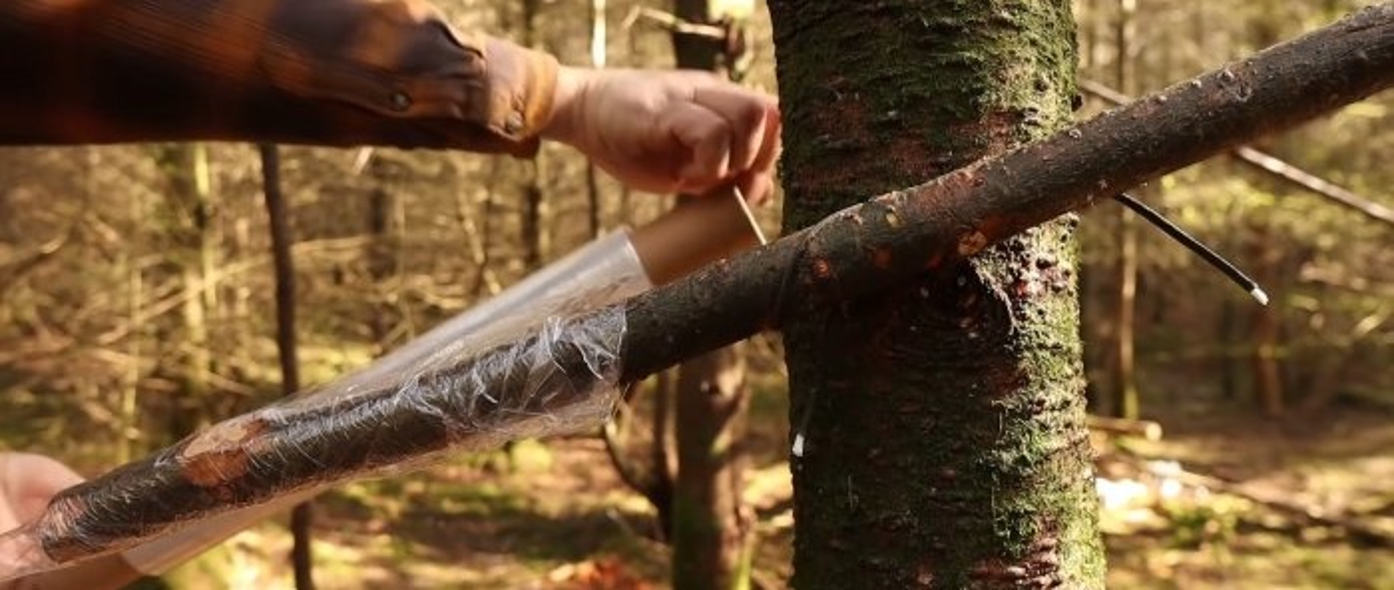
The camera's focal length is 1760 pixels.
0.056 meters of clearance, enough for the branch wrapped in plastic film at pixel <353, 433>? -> yes
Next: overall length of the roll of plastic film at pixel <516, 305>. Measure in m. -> 0.368 meters end to end.
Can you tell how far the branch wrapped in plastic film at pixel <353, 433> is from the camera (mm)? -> The depth is 775 millimeters.
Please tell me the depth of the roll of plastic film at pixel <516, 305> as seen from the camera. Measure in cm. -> About 93.5 centimeters from the camera.
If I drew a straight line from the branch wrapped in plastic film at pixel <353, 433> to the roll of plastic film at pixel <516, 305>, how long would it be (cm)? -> Around 17.8 centimeters, point to point.
